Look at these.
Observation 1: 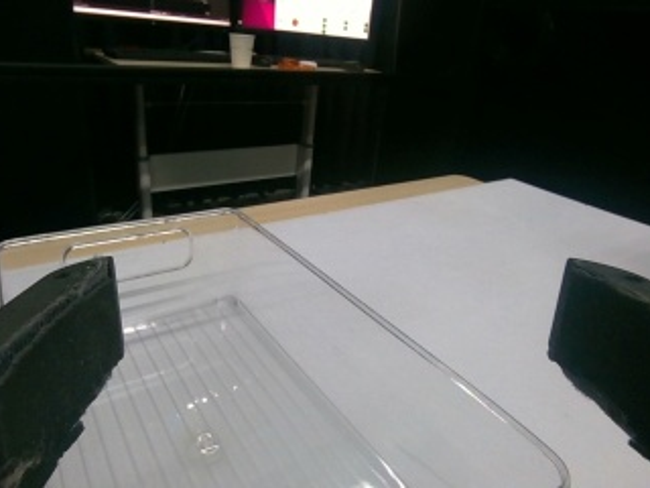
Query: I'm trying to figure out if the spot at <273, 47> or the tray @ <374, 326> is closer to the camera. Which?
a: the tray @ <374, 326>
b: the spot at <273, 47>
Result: a: the tray @ <374, 326>
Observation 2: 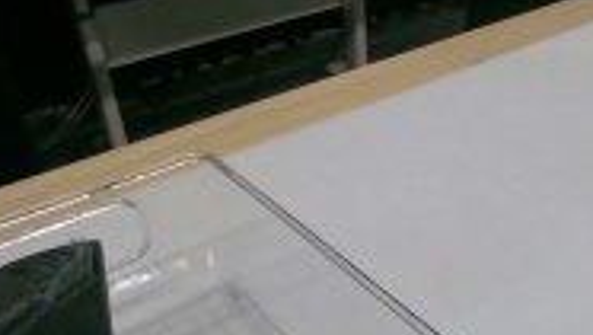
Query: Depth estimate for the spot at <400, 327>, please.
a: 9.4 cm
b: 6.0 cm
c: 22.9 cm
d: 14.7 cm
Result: c: 22.9 cm
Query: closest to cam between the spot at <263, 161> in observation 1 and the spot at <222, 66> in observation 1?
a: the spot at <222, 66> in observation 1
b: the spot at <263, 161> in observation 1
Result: a: the spot at <222, 66> in observation 1
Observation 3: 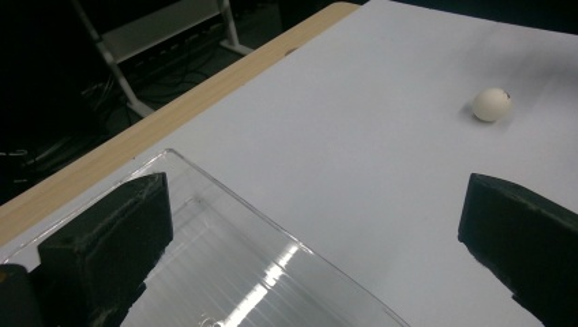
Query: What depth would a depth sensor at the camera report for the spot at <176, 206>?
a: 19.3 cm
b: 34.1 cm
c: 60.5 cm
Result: b: 34.1 cm
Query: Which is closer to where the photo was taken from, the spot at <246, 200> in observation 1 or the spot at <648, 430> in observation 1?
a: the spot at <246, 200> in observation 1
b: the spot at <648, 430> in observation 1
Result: b: the spot at <648, 430> in observation 1
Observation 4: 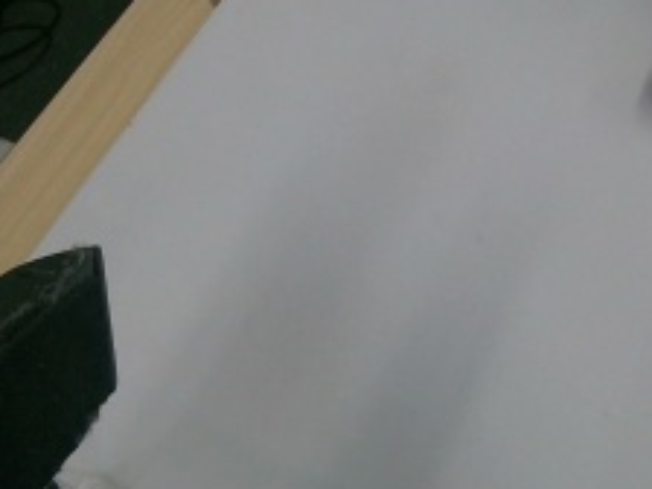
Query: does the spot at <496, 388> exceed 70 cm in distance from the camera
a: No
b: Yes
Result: a: No
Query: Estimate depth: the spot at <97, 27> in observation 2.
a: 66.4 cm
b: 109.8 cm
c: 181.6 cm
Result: c: 181.6 cm
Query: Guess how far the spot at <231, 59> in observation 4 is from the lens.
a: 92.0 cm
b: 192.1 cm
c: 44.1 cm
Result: c: 44.1 cm
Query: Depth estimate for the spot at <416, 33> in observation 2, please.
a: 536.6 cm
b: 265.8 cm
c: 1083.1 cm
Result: b: 265.8 cm
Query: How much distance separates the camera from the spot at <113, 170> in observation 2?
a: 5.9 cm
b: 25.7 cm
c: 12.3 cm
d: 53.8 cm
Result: d: 53.8 cm
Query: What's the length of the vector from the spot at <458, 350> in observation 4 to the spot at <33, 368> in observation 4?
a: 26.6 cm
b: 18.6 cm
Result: a: 26.6 cm
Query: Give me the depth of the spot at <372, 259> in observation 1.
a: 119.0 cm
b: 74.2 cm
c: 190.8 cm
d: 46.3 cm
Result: d: 46.3 cm
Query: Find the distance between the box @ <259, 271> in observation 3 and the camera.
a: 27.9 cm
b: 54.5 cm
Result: a: 27.9 cm
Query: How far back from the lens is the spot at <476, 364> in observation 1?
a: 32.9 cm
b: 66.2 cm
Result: a: 32.9 cm
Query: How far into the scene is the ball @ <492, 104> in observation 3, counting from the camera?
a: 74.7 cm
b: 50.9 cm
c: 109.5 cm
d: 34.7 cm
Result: d: 34.7 cm
